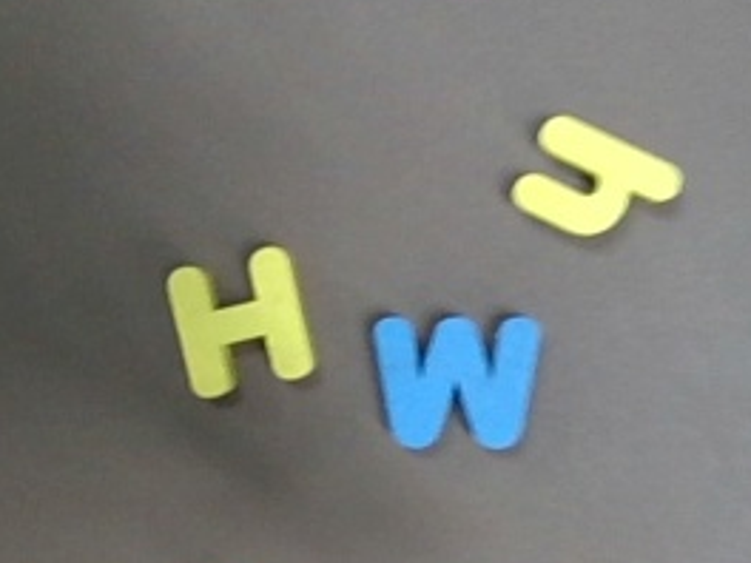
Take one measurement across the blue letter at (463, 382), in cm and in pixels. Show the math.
Physical span ~ 3.6 cm
Edges: (379, 382), (533, 382)
Span in pixels = 533 - 379 = 154 px
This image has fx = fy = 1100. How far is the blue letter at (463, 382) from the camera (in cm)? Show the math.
Depth = focal length * physical span / span in pixels = 1100 * 3.6 / 154 = 25.7 cm
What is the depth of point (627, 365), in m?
0.265
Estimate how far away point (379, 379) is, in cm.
26.9
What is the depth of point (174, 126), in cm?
26.5
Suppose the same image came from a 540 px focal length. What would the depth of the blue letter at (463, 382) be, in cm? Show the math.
Depth = focal length * physical span / span in pixels = 540 * 3.6 / 154 = 12.6 cm
